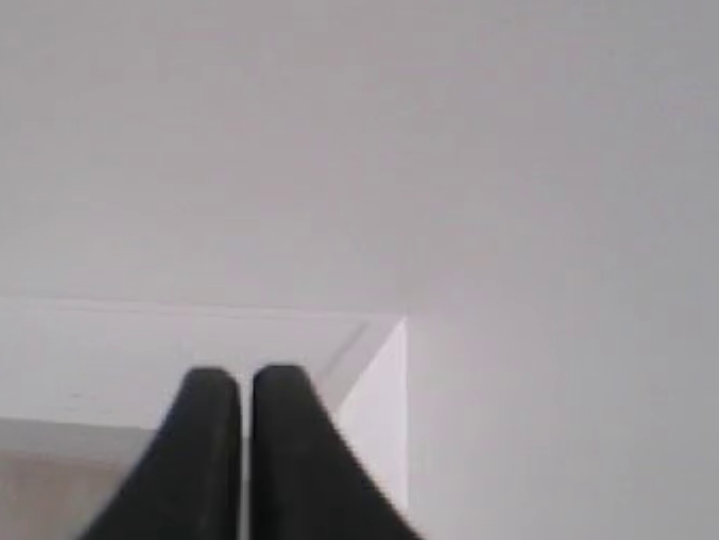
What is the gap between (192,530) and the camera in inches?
3.26

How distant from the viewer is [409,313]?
2.304 ft

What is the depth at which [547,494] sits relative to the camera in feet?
2.316

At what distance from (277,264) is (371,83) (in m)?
0.140

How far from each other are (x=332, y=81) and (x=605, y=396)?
0.261m

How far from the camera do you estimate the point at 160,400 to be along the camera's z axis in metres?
0.542

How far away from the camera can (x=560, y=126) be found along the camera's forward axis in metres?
0.655

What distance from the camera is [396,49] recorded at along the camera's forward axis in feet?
2.176

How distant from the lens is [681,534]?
690mm

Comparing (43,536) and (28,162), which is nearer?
(43,536)

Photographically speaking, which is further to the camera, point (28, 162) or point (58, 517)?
point (28, 162)

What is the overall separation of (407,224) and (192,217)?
5.89 inches

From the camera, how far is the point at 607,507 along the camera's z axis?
27.49 inches

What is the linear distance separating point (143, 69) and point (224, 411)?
631mm

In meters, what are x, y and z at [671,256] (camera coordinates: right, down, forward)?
(0.186, -0.010, 0.659)

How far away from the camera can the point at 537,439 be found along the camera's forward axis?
0.701 m

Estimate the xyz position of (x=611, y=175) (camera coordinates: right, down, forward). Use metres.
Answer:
(0.152, -0.059, 0.655)

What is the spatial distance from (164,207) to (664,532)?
0.380 m

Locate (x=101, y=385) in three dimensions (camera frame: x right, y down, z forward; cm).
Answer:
(-14.1, 6.3, 57.3)

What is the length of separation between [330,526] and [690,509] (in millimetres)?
647
